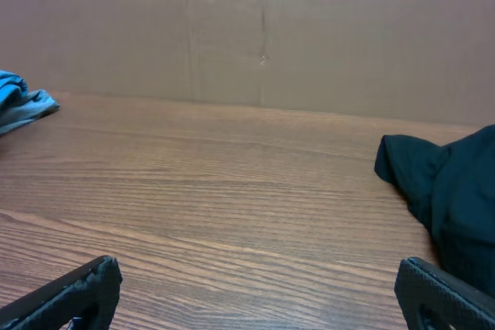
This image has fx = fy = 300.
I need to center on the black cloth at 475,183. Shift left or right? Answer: Should be right.
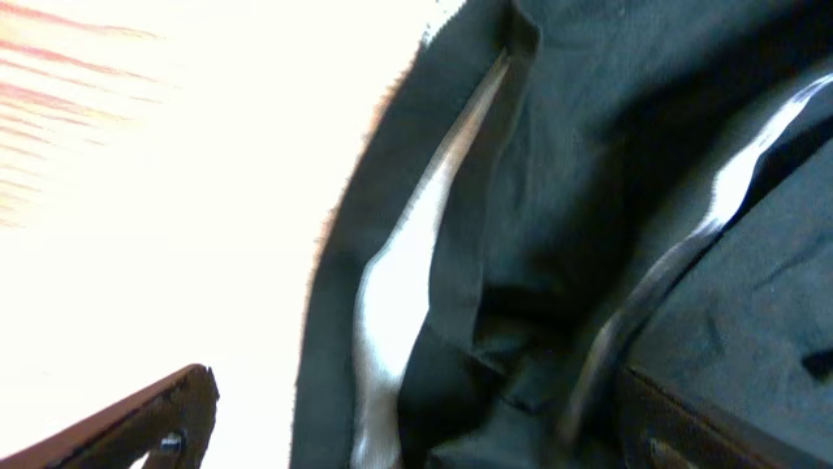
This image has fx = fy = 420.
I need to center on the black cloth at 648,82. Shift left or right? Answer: Should be right.
